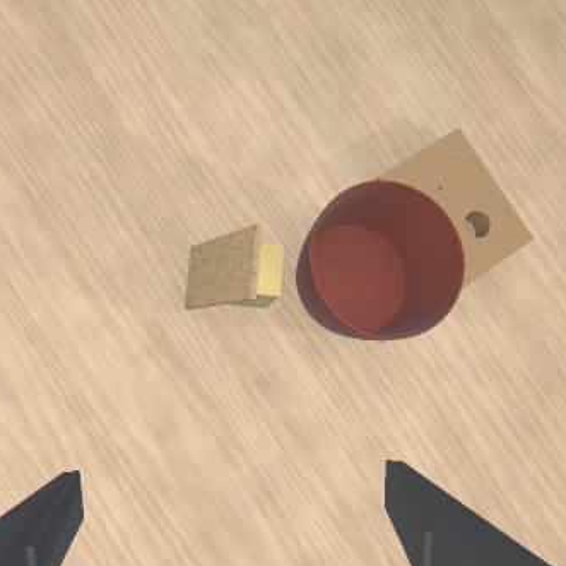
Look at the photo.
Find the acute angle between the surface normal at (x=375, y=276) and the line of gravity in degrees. 0°.
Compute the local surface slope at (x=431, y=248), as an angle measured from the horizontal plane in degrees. 84°.
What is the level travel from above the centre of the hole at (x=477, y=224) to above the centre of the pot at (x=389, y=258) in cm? 14.6 centimetres.
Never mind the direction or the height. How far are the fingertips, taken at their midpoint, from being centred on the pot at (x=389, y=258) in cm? 21.6 centimetres.
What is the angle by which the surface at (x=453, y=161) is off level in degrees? 0°.
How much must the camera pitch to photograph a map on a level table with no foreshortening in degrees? 16°.
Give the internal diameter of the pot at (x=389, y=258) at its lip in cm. 14.0 centimetres.
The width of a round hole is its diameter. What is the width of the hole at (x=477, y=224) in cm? 3.0 centimetres.
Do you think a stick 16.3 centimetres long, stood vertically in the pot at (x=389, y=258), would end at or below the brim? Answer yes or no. No.
